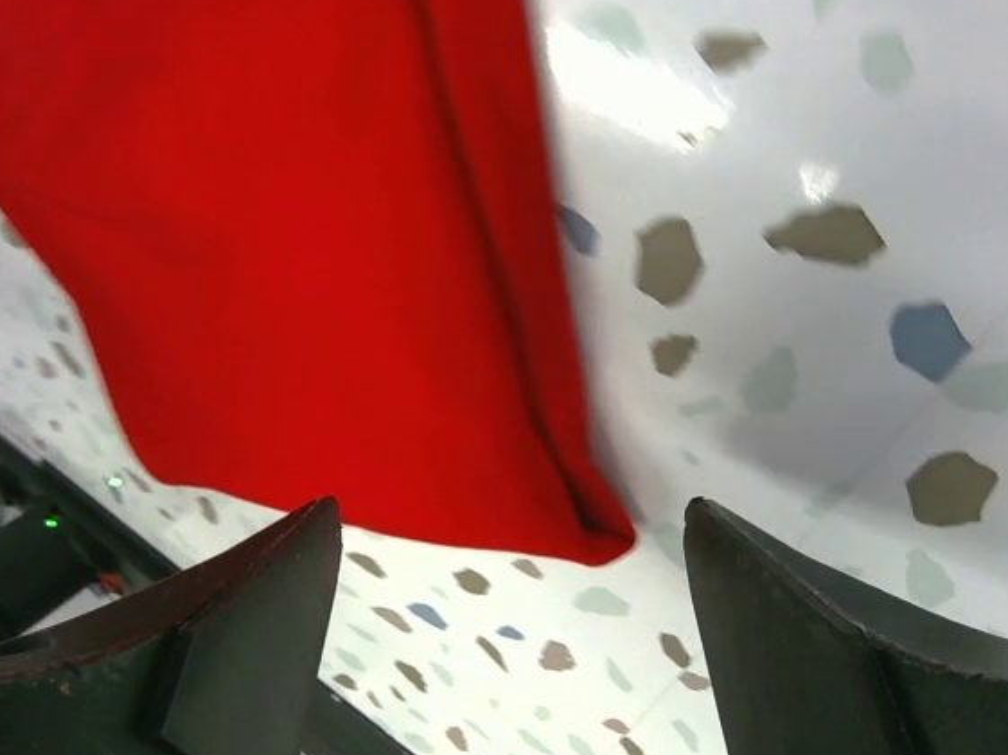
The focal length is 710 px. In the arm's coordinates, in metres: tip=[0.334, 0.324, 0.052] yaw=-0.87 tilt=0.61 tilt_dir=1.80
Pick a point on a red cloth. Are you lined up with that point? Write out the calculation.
Red cloth: pixel (281, 191)
Spot straight below the gripper: (580, 442)
Offset right in the picture ≈ -0.088 m
Offset up in the picture ≈ 0.046 m
Picture right, in the arm's axes = (cos(yaw), sin(yaw)) = (cos(-0.87), sin(-0.87)) = (0.645, -0.764)
Picture up, in the arm's axes = (-sin(yaw), cos(yaw)) = (0.764, 0.645)
Move = offset right × picture right + offset up × picture up = -0.088 × (0.645, -0.764) + 0.046 × (0.764, 0.645) = (-0.022, 0.097) m
New position = tip + move = (0.334, 0.324) + (-0.022, 0.097) = (0.312, 0.421) m
Length of the move = √((-0.022)² + 0.097²) = 0.099 m
Lined up (within 0.02 m)? 0.099 ≥ 0.02, so no
